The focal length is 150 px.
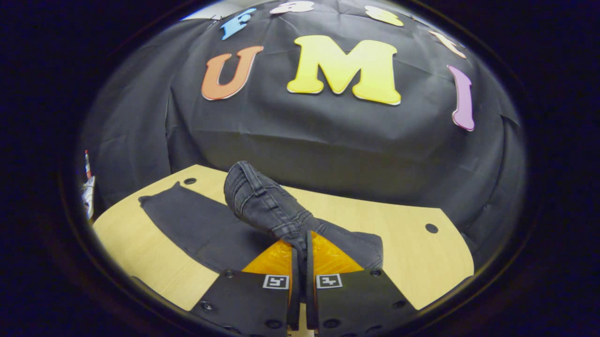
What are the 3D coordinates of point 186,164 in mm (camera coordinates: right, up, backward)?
(-648, 46, -672)

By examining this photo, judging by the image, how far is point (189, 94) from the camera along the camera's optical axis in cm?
50.3

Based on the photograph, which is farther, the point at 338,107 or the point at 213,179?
the point at 213,179

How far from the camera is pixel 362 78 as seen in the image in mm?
359

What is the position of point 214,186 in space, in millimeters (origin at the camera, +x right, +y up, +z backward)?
(-312, -60, -480)

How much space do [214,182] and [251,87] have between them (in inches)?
17.33

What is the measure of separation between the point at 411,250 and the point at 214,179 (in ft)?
2.331

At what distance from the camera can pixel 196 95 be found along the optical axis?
504mm

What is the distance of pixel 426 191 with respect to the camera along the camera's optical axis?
0.443m

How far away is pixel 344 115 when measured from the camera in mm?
425

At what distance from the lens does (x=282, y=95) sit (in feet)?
1.473

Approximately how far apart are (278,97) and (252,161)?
29.7 cm

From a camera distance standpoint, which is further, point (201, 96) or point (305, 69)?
point (201, 96)

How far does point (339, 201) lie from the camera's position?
0.475 m

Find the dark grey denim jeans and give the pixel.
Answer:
[201,227]

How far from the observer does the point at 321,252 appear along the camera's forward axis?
94 mm

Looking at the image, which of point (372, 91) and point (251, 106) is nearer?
point (372, 91)

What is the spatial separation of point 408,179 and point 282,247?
0.550 m
